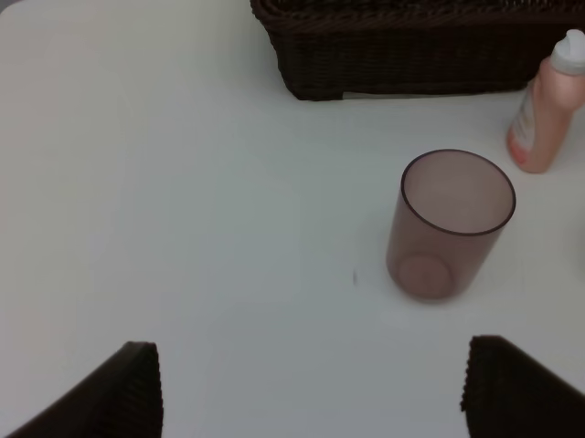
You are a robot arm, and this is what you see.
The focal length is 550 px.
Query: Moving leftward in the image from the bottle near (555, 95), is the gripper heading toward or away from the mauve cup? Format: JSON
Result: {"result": "toward"}
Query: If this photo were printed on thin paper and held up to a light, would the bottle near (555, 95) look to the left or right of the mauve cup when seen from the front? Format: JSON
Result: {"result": "right"}
